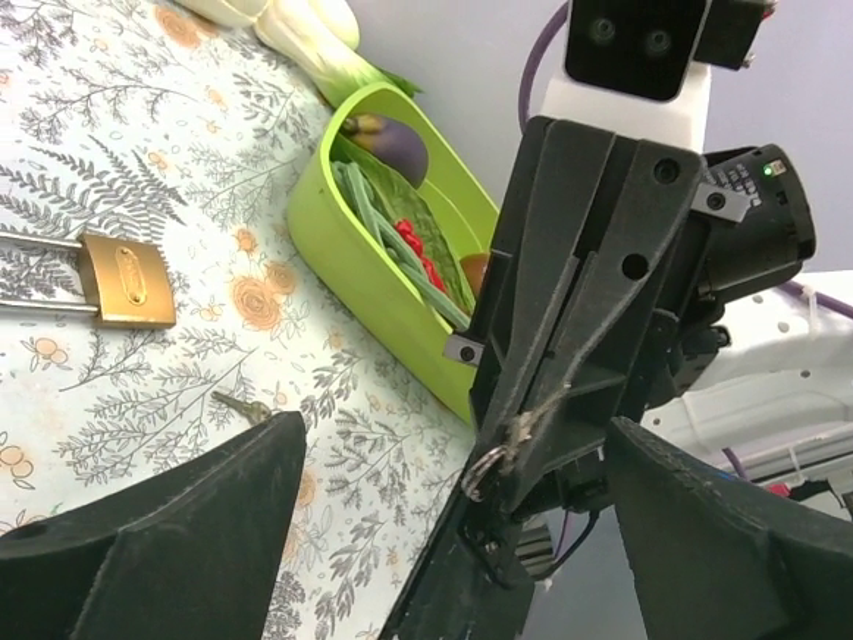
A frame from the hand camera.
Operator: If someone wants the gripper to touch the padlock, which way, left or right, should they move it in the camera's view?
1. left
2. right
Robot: 1
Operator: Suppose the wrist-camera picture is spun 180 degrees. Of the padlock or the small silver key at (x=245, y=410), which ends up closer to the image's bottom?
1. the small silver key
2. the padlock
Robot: 2
